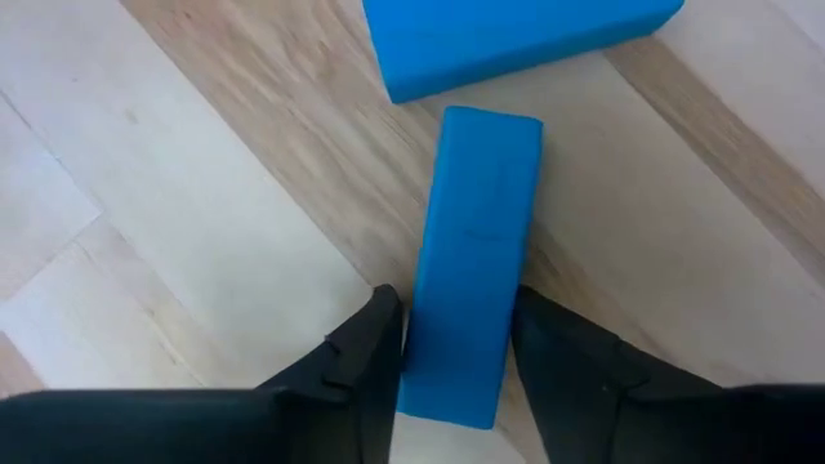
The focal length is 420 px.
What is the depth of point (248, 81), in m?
0.116
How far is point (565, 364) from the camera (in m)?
0.075
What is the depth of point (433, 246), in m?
0.098
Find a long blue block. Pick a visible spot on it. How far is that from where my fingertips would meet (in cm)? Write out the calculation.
Where the fingertips would meet: pixel (455, 309), depth ≈ 11.0 cm
Long blue block: pixel (471, 258), depth ≈ 9.7 cm
Forward = object depth - fingertip depth = 9.7 - 11.0 = -1.3 cm
Right of the fingertips ≈ 0.3 cm
Down from the fingertips ≈ -1.4 cm
Distance = √(forward² + right² + down²) = √((-1.3)² + 0.3² + (-1.4)²) = 1.9 cm
